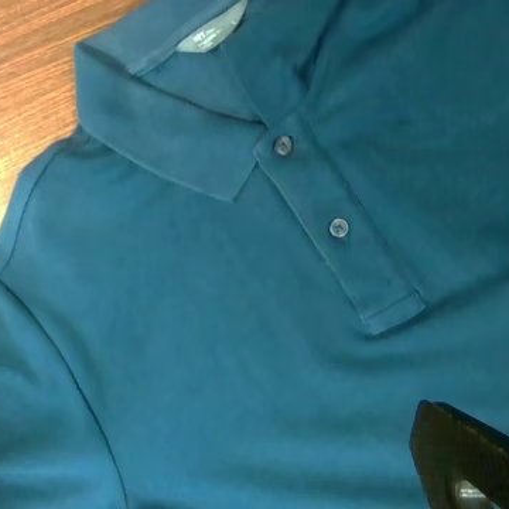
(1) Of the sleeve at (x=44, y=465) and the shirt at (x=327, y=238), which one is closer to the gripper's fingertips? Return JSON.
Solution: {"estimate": "shirt"}
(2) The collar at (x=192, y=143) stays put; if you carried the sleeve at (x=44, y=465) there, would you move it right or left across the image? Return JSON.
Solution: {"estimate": "right"}
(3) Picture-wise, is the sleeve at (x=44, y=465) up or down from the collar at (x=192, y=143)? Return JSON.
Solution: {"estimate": "down"}
